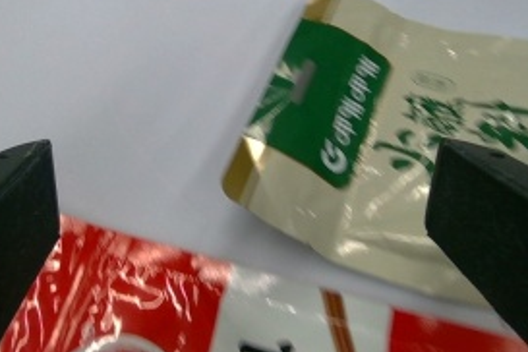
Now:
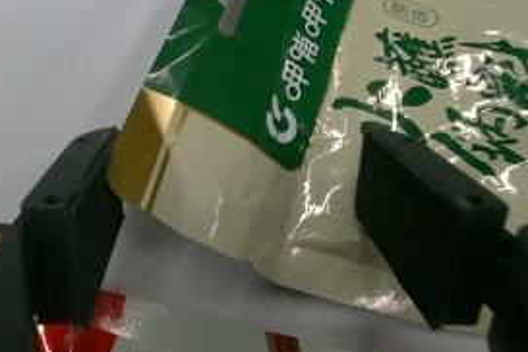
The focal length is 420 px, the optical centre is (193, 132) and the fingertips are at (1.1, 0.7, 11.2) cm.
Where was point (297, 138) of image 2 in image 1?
[345, 169]
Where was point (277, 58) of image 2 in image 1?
[331, 116]
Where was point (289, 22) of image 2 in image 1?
[340, 92]
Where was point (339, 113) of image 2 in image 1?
[377, 152]
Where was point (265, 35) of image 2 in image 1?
[323, 101]
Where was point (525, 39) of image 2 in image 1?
[517, 100]
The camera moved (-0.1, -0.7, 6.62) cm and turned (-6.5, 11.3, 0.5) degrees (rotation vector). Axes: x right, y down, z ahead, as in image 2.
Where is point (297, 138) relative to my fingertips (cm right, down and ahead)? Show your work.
Same point in image 1: (345, 169)
Lens distortion: small
Corrected for the turn = (345, 169) rotated by (6.5, -11.3, -0.5) degrees = (256, 120)
Shift in x = 256 - 297 = -41 px
Pixels from centre = 256 - 193 = 63 px
Depth = (focal length × move right - pixels from centre × move ahead) / shift = (420 × (-0.1) - 63 × 6.62) / (-41) = (-42 - 417.06) / (-41) = -459.06 / (-41) = 11.2 cm
Right of the camera = (x - centre x) × depth / focal length = (297 - 193) × 11.2 / 420 = 2.8 cm
Down from the camera = (y - centre y) × depth / focal length = (138 - 132) × 11.2 / 420 = 0.2 cm
Offset = (right, down, depth) - fingertips = (2.8, 0.2, 11.2) - (1.1, 0.7, 11.2) = (1.7, -0.5, 0.0) cm
Between the fingers? yes
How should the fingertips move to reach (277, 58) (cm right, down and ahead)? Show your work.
Same point in image 1: (331, 116)
Lens distortion: small
Corrected for the turn = (331, 116) rotated by (6.5, -11.3, -0.5) degrees = (244, 69)
Shift in x = 244 - 277 = -33 px
Pixels from centre = 244 - 193 = 51 px
Depth = (focal length × move right - pixels from centre × move ahead) / shift = (420 × (-0.1) - 51 × 6.62) / (-33) = (-42 - 337.62) / (-33) = -379.62 / (-33) = 11.5 cm
Right of the camera = (x - centre x) × depth / focal length = (277 - 193) × 11.5 / 420 = 2.3 cm
Down from the camera = (y - centre y) × depth / focal length = (58 - 132) × 11.5 / 420 = -2.0 cm
Offset = (right, down, depth) - fingertips = (2.3, -2.0, 11.5) - (1.1, 0.7, 11.2) = (1.2, -2.7, 0.3) cm
Between the fingers? no
